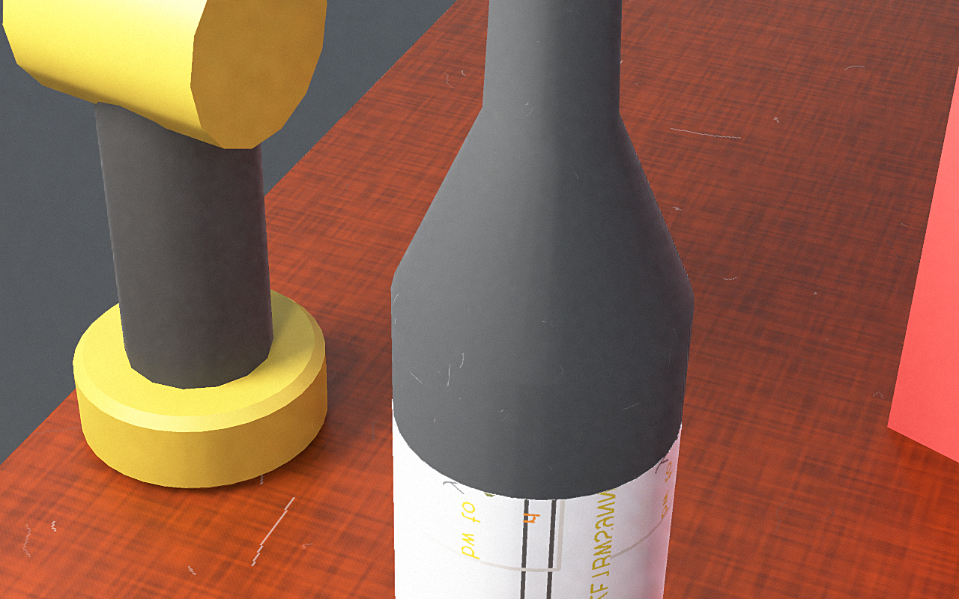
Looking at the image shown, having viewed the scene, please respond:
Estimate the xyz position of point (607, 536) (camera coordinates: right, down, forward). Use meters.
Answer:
(0.032, 0.060, 0.436)

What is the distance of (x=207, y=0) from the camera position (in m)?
0.53

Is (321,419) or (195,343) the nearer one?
(195,343)

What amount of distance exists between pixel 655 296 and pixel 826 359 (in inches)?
12.91

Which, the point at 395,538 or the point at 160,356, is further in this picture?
the point at 160,356

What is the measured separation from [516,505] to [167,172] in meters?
0.22

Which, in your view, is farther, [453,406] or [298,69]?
[298,69]

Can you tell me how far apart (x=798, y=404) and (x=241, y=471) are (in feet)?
0.73

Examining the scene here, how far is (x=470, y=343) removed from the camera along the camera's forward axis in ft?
1.33

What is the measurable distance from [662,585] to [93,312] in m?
1.75

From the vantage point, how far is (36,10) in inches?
22.19

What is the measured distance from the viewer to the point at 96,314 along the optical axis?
2140mm

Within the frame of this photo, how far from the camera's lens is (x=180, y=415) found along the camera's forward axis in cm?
62.8

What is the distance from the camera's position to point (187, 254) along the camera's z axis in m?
0.61

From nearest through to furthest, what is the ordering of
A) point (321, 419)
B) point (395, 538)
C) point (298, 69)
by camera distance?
point (395, 538) → point (298, 69) → point (321, 419)

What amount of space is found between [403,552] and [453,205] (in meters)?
0.11

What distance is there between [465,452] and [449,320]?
0.116 feet

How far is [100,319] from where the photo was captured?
2.215 ft

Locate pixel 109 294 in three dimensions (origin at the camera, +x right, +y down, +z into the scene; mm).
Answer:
(-466, -6, 2176)

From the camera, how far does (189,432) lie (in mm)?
627

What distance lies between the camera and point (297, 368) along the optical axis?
0.65 metres

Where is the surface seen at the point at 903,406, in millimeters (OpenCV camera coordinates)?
(165, 42, 674)

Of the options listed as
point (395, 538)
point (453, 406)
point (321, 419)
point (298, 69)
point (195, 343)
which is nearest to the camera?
point (453, 406)
